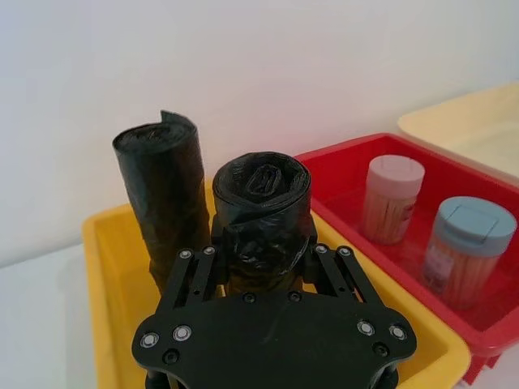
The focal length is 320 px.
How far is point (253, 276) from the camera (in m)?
0.149
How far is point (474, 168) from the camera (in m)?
0.321
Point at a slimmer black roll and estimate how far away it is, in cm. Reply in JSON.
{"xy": [157, 154], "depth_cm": 17.2}
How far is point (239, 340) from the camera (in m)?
0.098
